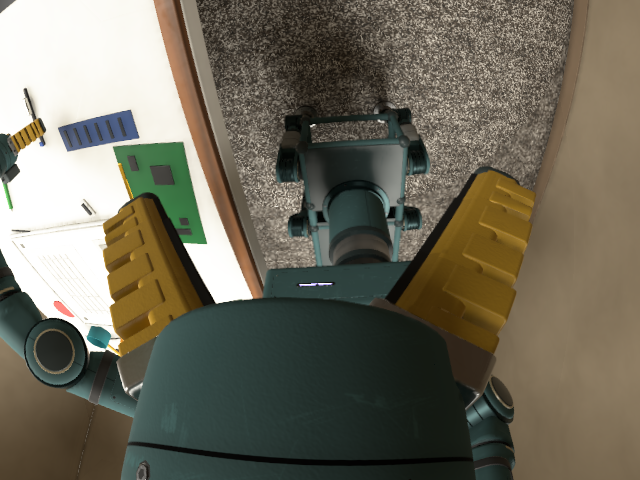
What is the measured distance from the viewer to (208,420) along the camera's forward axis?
0.03m

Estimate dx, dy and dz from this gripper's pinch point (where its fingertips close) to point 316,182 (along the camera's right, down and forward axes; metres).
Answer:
(-0.007, -0.147, 0.763)

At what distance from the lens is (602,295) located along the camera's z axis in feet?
3.06

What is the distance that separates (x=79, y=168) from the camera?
1.822 feet

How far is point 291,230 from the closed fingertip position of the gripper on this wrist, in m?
0.99

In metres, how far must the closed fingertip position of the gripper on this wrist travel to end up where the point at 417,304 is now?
0.06

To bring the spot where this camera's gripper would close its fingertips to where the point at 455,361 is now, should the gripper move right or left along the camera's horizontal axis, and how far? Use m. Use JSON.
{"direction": "right", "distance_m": 0.027}

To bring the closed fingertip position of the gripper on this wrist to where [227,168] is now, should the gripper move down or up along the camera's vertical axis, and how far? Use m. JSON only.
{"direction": "up", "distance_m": 0.124}

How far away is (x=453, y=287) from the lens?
2.57 inches

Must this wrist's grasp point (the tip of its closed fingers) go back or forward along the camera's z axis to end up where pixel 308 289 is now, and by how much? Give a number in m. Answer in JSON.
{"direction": "forward", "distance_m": 0.435}

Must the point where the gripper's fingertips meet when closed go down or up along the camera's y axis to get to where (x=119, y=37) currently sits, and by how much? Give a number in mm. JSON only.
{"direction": "up", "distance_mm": 318}

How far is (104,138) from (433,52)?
3.671 feet

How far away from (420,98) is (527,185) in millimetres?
780

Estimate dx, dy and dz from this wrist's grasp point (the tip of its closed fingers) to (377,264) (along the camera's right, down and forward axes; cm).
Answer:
(10.7, 5.6, 46.2)

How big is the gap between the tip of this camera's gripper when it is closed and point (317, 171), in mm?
758

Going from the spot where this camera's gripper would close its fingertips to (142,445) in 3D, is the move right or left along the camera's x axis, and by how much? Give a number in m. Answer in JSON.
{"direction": "left", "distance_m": 0.023}

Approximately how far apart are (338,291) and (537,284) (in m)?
1.47

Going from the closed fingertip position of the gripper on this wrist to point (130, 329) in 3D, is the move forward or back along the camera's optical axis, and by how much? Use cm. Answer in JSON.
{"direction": "back", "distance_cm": 5.0}

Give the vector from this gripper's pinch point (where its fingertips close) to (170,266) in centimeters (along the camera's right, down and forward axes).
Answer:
(-3.7, 1.9, -3.8)

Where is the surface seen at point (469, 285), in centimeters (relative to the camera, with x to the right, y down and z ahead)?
(3.3, 1.0, 6.5)
